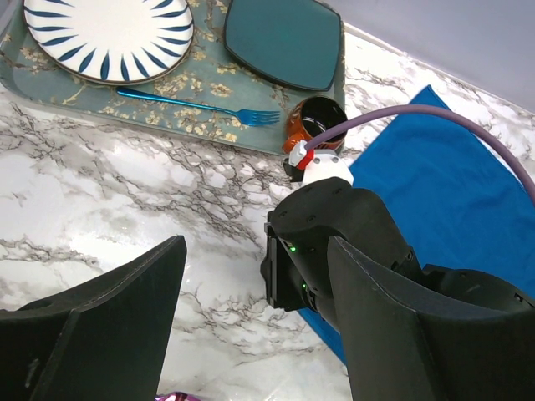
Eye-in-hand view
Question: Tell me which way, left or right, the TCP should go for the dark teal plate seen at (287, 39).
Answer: right

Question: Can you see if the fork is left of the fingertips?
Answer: Yes.

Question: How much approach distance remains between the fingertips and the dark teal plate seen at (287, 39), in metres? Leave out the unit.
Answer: 0.434

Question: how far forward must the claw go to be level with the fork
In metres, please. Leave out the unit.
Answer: 0.310

